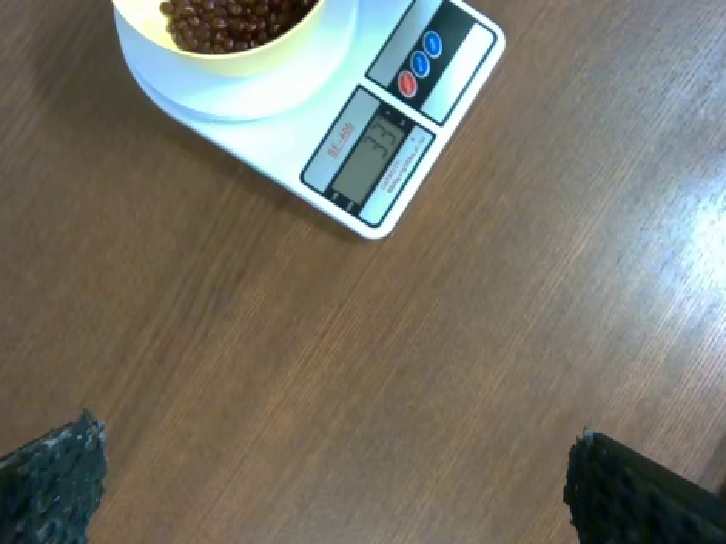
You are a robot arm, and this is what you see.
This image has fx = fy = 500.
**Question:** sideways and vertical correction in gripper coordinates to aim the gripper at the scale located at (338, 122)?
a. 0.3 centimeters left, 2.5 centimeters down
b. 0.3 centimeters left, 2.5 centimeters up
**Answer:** b

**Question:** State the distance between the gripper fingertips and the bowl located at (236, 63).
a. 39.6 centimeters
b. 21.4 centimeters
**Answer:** b

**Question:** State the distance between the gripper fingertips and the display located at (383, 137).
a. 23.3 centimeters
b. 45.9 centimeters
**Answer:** a

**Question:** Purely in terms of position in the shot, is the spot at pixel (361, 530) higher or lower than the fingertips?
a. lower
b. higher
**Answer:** a

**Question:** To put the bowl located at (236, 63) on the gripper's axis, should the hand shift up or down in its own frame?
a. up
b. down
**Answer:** a

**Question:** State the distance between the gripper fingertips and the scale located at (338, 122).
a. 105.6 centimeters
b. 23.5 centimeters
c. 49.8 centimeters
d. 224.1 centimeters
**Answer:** b

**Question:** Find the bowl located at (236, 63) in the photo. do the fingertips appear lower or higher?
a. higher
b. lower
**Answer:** b

